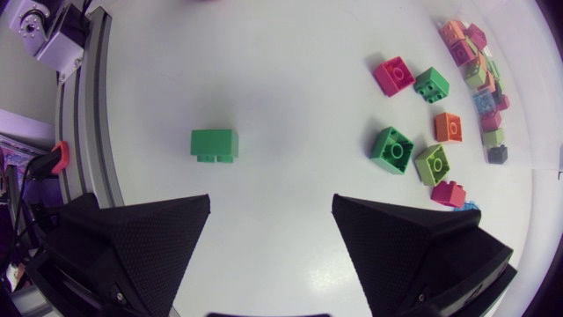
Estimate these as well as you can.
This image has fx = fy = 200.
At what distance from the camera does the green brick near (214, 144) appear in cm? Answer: 13.9
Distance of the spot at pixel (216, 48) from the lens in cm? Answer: 18.1
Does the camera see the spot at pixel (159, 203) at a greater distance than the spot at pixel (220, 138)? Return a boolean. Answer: False
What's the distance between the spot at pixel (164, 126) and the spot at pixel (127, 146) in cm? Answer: 5.2
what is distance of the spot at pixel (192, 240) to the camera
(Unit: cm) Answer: 8.0
